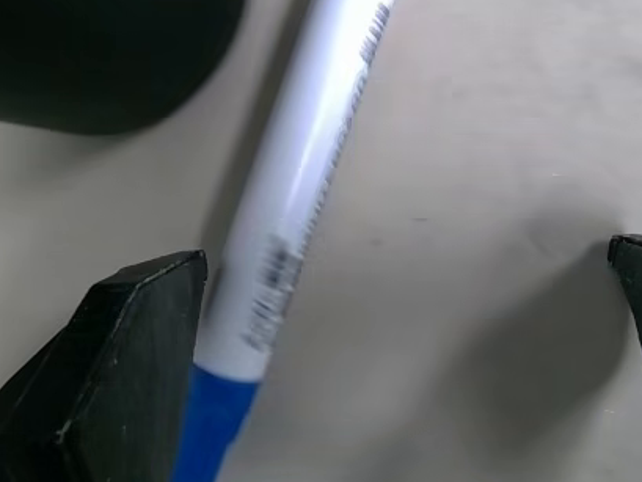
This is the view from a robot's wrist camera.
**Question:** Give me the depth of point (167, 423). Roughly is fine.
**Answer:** Approx. 8 cm.

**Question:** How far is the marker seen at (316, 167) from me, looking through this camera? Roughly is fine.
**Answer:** Approx. 10 cm.

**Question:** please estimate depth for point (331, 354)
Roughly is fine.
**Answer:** Approx. 11 cm.

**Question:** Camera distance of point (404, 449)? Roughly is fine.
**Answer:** Approx. 11 cm.

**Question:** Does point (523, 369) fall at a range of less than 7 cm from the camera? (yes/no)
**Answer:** No.

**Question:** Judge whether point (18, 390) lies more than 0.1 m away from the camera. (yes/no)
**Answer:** No.

